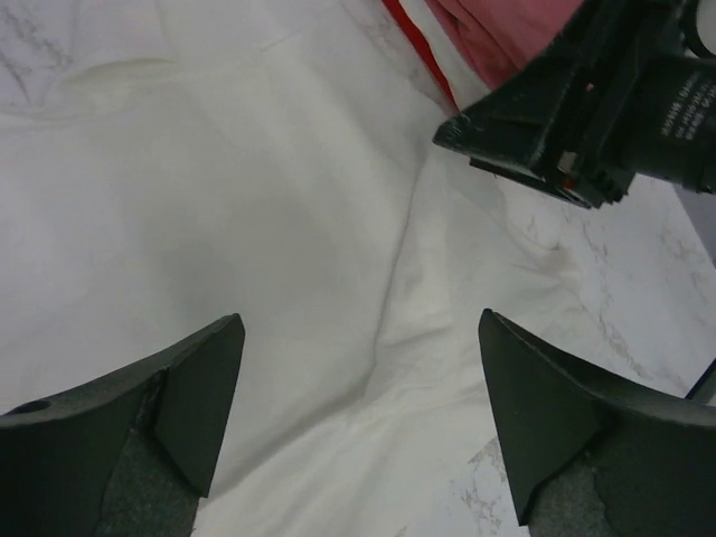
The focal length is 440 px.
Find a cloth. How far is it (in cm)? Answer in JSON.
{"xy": [262, 179], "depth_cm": 30.3}
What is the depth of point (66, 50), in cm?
26.8
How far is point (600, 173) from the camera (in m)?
0.22
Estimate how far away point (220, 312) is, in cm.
27.7
